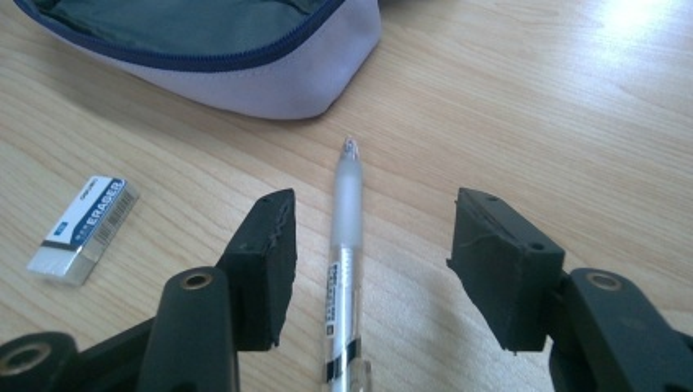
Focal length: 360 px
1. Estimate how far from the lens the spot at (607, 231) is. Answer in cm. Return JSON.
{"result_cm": 13.0}
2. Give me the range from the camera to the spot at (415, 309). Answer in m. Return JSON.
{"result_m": 0.119}
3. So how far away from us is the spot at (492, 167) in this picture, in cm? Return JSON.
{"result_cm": 15.0}
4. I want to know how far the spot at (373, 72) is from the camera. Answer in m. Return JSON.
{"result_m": 0.190}
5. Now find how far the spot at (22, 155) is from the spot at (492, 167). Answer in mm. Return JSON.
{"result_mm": 225}
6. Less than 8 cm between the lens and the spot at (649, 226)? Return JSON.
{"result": false}
